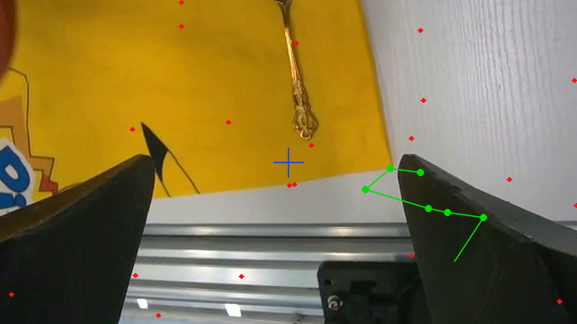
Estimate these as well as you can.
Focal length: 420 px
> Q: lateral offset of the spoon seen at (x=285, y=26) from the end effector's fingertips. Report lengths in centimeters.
Right by 0.5 cm.
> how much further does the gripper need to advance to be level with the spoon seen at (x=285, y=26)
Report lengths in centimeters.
About 17.1 cm.
